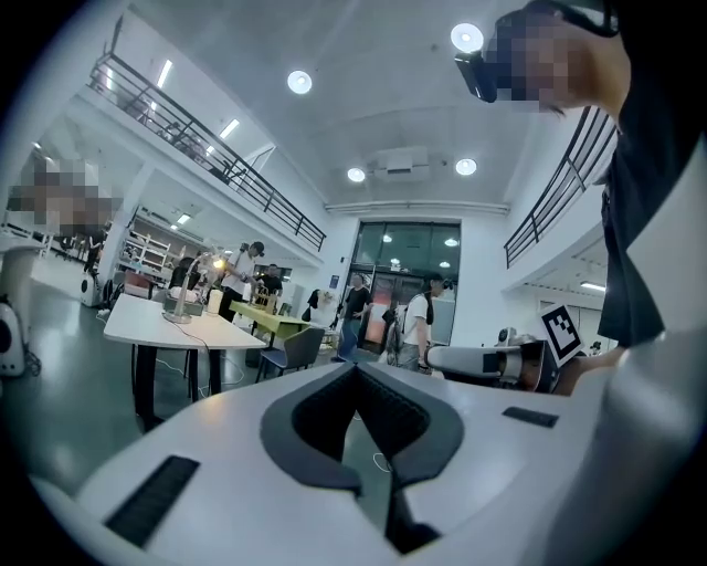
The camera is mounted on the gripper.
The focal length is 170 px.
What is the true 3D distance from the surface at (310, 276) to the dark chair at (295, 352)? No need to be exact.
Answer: 482 centimeters
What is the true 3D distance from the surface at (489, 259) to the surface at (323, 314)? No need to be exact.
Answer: 530 centimeters
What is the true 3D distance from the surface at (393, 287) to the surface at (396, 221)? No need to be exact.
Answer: 242 centimeters
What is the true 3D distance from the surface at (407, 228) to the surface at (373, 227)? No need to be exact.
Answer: 121 centimeters
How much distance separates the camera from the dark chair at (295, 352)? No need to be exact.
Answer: 134 centimeters
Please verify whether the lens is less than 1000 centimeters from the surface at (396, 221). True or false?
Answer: True
